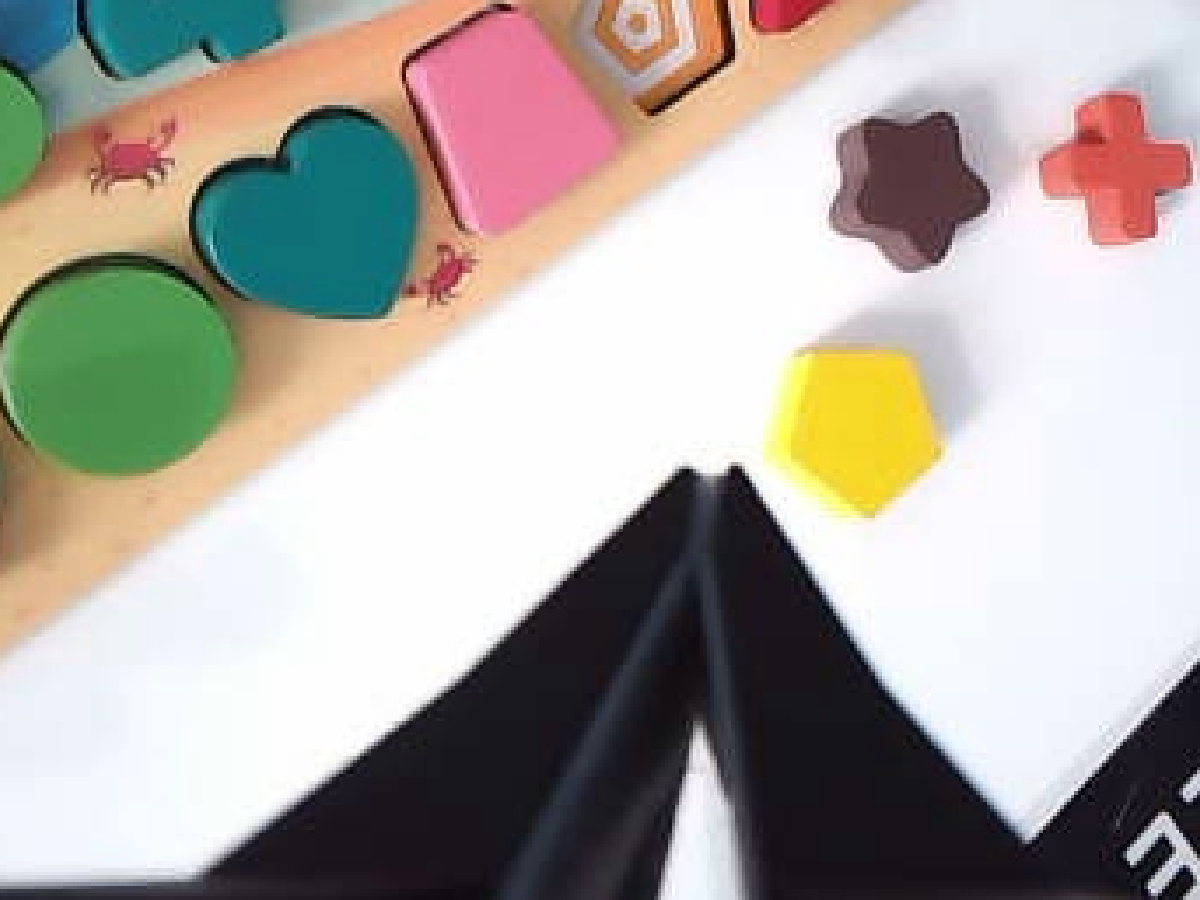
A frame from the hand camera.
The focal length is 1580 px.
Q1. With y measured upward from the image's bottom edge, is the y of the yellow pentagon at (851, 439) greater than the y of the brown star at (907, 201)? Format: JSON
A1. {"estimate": "no"}

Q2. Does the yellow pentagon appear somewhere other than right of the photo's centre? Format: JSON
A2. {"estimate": "no"}

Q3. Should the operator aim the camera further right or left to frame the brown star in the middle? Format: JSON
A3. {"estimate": "right"}

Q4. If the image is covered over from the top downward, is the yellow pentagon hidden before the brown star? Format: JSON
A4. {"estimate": "no"}

